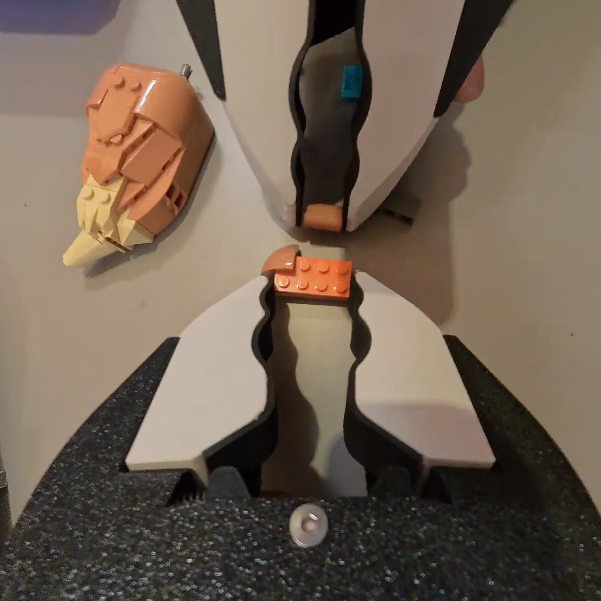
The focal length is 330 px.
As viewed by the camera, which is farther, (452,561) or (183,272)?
(183,272)

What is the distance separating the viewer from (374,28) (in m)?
0.09

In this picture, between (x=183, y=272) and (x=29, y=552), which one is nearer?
(x=29, y=552)

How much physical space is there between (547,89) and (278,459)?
0.21m

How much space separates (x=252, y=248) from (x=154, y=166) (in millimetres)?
55

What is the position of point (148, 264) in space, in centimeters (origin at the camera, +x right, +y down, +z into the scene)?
(-7.3, -1.7, 16.1)

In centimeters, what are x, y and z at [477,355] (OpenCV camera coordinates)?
(7.5, 2.3, 13.5)

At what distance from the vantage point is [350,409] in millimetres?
73

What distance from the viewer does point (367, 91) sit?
108mm

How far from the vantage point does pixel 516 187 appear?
0.15m

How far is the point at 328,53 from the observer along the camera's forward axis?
176 millimetres

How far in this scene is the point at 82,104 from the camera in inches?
7.33

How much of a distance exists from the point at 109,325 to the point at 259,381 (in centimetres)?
11.1

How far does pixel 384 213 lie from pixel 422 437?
0.369 ft

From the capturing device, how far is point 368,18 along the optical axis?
9.0 centimetres

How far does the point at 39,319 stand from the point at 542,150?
0.25 meters

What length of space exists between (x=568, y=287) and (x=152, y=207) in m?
0.18

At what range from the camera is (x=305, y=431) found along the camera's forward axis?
0.14 m

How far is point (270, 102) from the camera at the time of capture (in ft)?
0.35

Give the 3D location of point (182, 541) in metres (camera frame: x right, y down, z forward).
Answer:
(-0.017, 0.035, 0.048)
